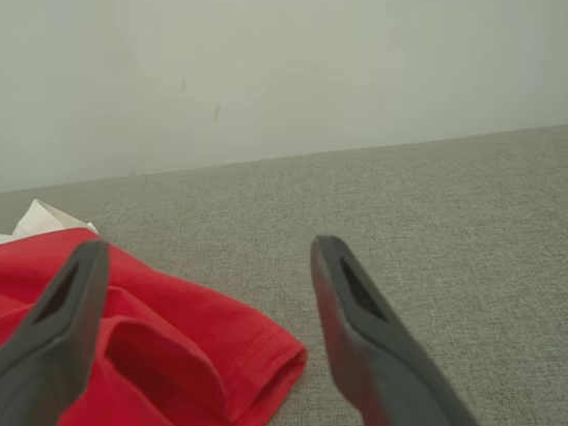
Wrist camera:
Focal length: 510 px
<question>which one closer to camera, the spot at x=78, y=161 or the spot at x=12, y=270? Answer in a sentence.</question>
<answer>Of the spot at x=78, y=161 and the spot at x=12, y=270, the lower depth value goes to the spot at x=12, y=270.</answer>
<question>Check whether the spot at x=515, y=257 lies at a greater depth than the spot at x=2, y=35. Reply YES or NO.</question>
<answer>NO</answer>
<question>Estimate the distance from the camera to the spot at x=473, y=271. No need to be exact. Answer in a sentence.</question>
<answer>From the viewpoint of this photo, the spot at x=473, y=271 is 11 in away.</answer>
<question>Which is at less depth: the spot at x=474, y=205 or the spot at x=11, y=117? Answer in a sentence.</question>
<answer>From the camera's viewpoint, the closer of the spot at x=474, y=205 and the spot at x=11, y=117 is the spot at x=474, y=205.</answer>
